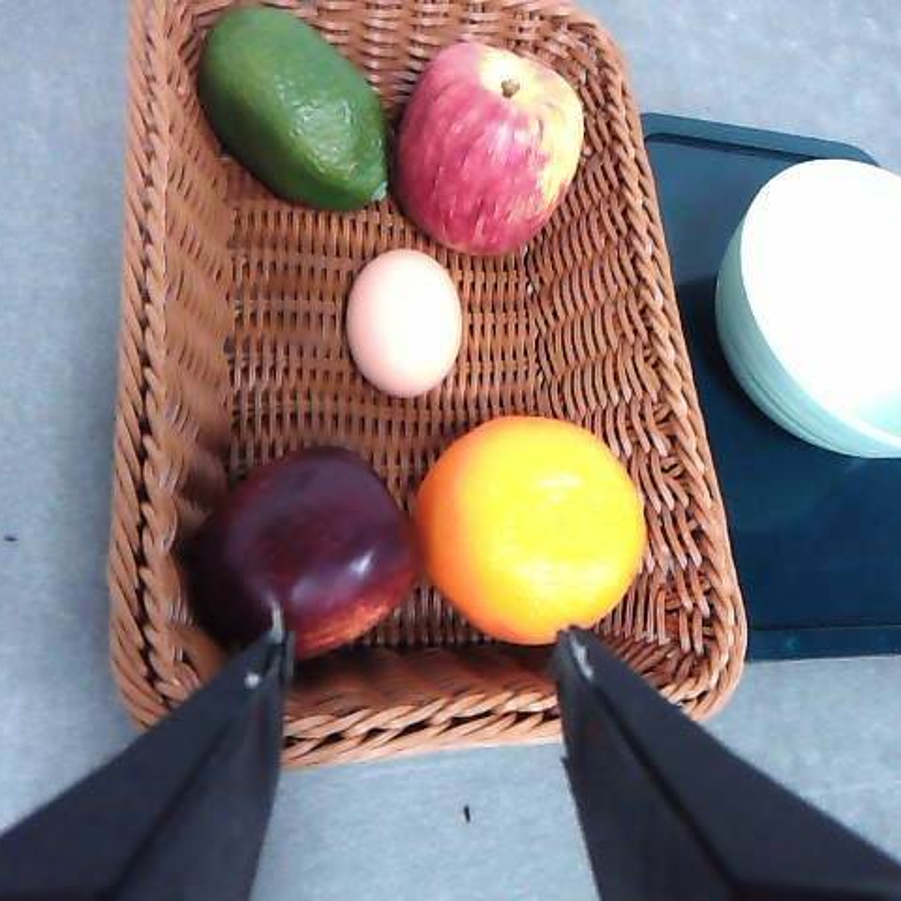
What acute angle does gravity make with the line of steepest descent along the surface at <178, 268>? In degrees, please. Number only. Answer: 25
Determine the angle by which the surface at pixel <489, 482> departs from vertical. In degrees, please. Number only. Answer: 64
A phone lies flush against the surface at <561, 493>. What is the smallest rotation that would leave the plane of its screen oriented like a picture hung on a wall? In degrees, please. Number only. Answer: 85
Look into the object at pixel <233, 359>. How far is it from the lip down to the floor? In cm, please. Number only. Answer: 5.5
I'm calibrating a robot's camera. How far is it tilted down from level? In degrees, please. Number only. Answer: 63
